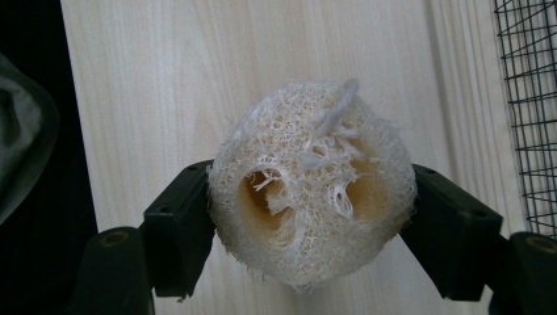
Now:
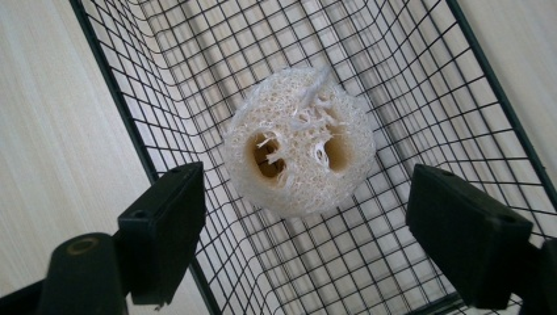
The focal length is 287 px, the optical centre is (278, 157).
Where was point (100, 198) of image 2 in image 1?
[350, 53]
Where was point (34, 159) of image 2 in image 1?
out of view
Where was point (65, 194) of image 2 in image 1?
[306, 35]
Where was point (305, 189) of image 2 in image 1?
moved
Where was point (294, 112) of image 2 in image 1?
moved
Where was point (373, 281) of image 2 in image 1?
out of view
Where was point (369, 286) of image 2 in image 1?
out of view
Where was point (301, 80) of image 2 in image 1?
moved
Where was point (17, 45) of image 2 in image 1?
out of view
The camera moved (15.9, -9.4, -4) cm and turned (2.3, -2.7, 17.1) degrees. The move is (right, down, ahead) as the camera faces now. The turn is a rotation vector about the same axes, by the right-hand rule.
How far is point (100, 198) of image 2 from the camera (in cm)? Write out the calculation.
Match in image 1: (350, 53)
Lens distortion: small
With the camera's turn undone = (350, 53) rotated by (-2.3, 2.7, -17.1) degrees = (331, 46)
Shift in x = 331 - 100 = 231 px
Pixels from centre = 331 - 278 = 53 px
Depth = (focal length * move right - pixels from centre * move ahead) / shift = (287 * 15.9 - 53 * (-4)) / 231 = (4563.3 - (-212)) / 231 = 4775.3 / 231 = 20.7 cm
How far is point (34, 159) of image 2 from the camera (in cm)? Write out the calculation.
Match in image 1: out of view, so can't triangulate
Depth ≈ 20.8 cm
